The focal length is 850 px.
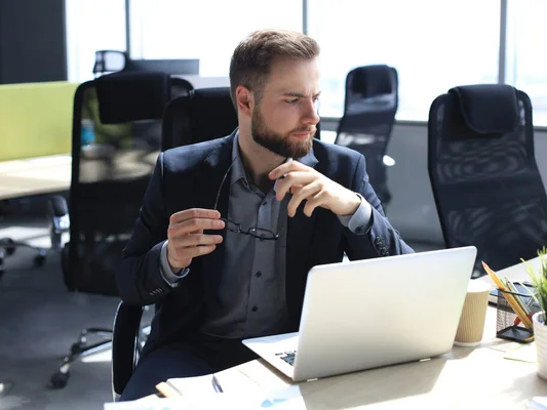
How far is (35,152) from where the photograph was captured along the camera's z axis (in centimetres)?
456

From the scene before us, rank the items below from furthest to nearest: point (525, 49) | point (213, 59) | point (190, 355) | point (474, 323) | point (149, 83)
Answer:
point (213, 59), point (525, 49), point (149, 83), point (190, 355), point (474, 323)

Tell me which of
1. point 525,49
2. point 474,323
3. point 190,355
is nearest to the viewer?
point 474,323

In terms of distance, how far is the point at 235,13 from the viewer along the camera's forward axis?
261 inches

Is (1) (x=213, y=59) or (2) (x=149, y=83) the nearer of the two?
(2) (x=149, y=83)

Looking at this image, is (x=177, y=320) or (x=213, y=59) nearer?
(x=177, y=320)

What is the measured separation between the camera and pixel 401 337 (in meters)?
1.45

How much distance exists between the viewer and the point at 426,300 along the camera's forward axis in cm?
144

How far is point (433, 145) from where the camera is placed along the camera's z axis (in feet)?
8.58

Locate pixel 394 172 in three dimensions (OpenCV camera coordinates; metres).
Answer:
(0.82, -0.22, 5.81)

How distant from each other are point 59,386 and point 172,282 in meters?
1.71

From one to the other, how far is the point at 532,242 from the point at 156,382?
4.94 ft

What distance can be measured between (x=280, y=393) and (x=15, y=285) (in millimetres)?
3891

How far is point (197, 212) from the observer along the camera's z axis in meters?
1.62

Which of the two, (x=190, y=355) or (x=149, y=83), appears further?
(x=149, y=83)

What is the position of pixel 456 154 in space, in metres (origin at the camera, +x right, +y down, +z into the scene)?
(0.57, -0.16, 2.67)

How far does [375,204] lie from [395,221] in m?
3.84

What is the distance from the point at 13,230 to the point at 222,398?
17.3ft

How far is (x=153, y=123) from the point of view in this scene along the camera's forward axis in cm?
324

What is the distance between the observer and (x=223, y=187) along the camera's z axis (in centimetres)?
199

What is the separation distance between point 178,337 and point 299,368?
0.61 m

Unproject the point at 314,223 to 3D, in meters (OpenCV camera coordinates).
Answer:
(0.09, 0.04, 1.96)

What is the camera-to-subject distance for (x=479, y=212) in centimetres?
269
